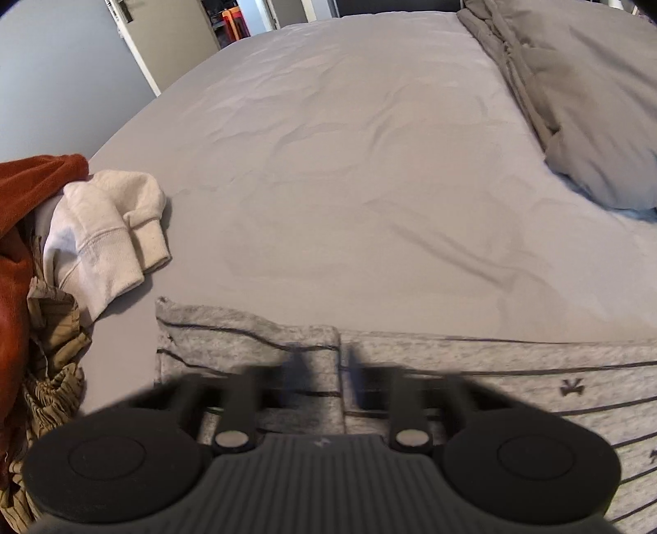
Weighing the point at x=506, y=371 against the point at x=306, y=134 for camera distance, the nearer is the point at x=506, y=371.
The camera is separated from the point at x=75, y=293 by 208 mm.
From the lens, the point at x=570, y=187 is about 199 mm away.
